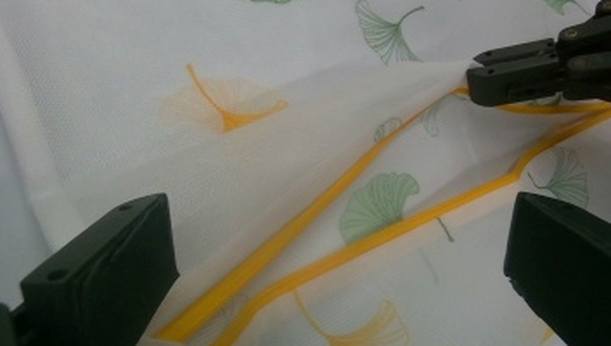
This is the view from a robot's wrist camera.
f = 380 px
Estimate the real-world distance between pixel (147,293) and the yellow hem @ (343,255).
9.9 cm
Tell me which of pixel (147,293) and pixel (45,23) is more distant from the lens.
Pixel (45,23)
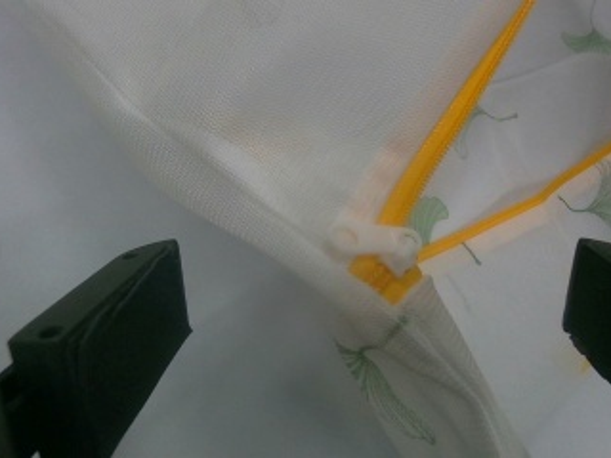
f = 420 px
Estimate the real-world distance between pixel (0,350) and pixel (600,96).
33.6 cm
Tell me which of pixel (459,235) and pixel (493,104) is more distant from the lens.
Pixel (493,104)
